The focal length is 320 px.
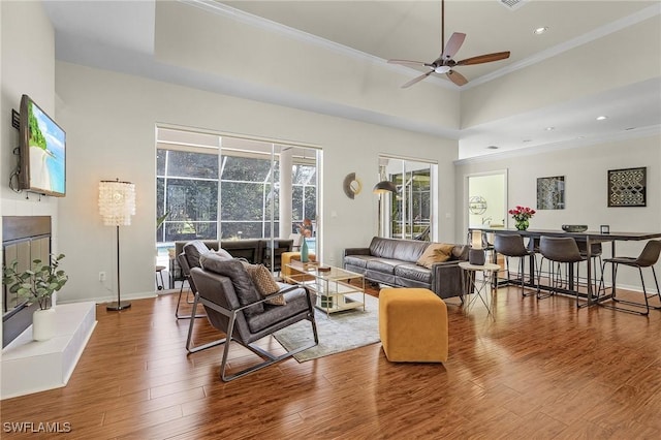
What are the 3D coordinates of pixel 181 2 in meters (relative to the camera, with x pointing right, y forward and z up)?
(-2.00, 4.34, 2.92)

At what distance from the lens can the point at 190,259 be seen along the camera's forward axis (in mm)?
3502

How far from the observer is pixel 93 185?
4465mm

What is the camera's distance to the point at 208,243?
214 inches

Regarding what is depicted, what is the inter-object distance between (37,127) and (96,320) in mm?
2186

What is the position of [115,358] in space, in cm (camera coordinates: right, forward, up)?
(-187, 282, -121)

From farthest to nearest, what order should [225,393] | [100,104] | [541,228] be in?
1. [541,228]
2. [100,104]
3. [225,393]

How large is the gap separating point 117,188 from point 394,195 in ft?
19.7

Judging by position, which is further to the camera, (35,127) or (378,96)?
(378,96)

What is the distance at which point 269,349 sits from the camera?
3.02 meters

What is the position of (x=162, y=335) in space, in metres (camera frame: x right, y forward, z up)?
(-1.75, 3.37, -1.20)

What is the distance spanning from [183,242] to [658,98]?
302 inches

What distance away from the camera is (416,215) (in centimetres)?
835

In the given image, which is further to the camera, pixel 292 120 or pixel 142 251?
pixel 292 120

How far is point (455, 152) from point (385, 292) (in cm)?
644

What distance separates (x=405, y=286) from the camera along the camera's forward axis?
4918mm

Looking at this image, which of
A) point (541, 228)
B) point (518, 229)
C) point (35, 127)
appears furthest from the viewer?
point (541, 228)

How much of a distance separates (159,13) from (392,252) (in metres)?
5.11

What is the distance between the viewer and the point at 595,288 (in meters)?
5.19

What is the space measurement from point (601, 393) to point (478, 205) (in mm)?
8791

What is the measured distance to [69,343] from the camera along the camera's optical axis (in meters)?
2.58

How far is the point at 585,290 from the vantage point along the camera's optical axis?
5418 millimetres

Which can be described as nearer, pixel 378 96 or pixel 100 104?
pixel 100 104
